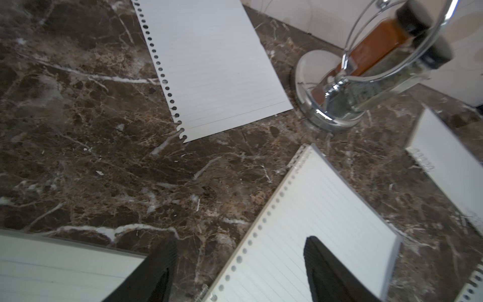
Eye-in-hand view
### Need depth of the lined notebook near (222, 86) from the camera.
244 millimetres.

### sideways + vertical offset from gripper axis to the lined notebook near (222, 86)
Left: 25 millimetres; up: 55 millimetres.

